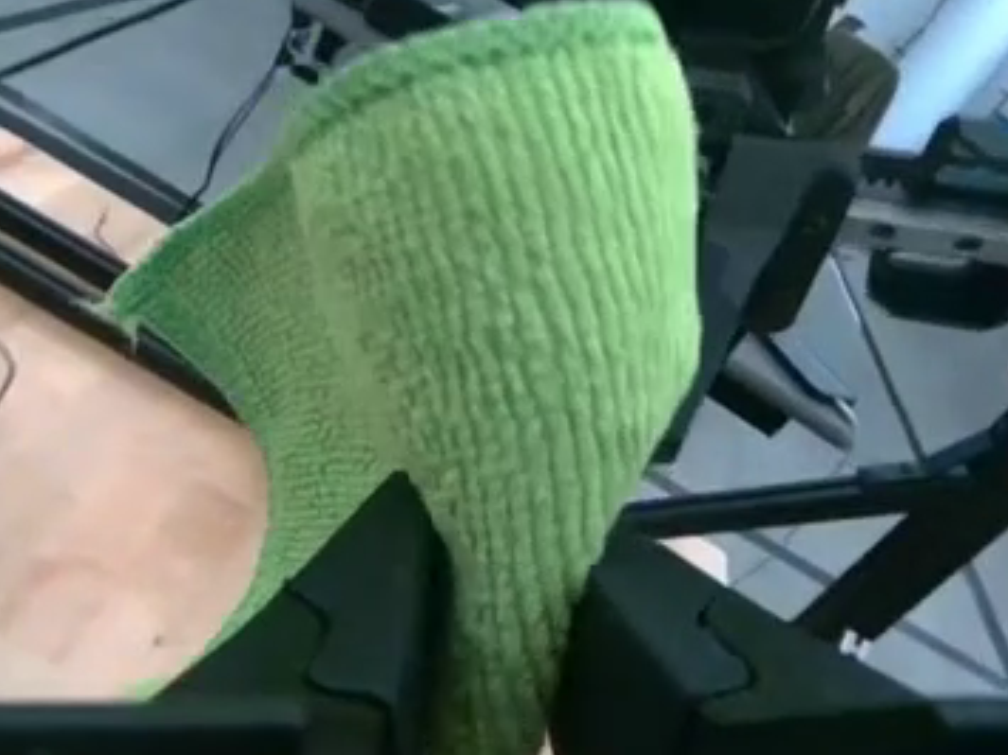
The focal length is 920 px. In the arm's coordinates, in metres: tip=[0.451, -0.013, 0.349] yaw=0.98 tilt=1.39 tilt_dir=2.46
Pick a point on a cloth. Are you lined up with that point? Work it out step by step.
Cloth: at (472, 237)
Where the gripper would land if lowered straight down: (478, 516)
Offset right in the image ≈ -0.020 m
Offset up in the image ≈ -0.003 m
Image right, in the arm's axes = (cos(yaw), sin(yaw)) = (cos(0.98), sin(0.98)) = (0.557, 0.830)
Image up, in the arm's axes = (-sin(yaw), cos(yaw)) = (-0.830, 0.557)
Move = offset right × image right + offset up × image up = -0.020 × (0.557, 0.830) + (-0.003) × (-0.830, 0.557) = (-0.009, -0.018) m
Target = tip + move = (0.451, -0.013) + (-0.009, -0.018) = (0.442, -0.031) m
Distance to move = √((-0.009)² + (-0.018)²) = 0.02012 m
Lined up (within 0.02 m)? 0.02012 ≥ 0.02, so no
